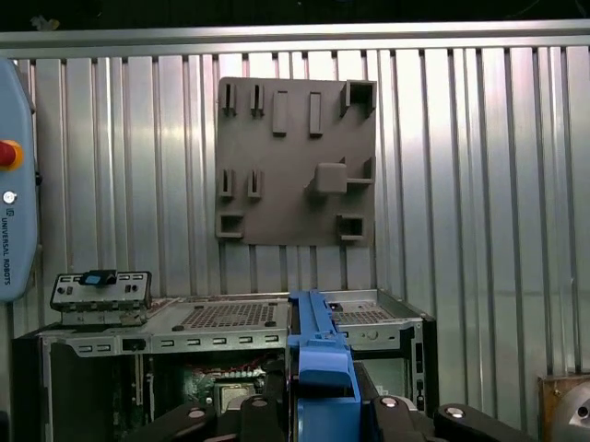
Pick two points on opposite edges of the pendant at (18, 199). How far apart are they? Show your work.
Physical size ≈ 26.8 cm
Edges: (18, 75), (18, 297)
Size in the image = 297 - 75 = 222 px
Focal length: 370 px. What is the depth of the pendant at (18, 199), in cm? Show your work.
Depth = focal length · physical size / size in the image = 370 · 26.8 / 222 = 44.7 cm
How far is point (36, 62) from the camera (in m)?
0.470
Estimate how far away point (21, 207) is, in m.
0.426
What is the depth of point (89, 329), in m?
0.328
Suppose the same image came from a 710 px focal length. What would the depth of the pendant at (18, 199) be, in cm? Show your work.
Depth = focal length · physical size / size in the image = 710 · 26.8 / 222 = 85.7 cm
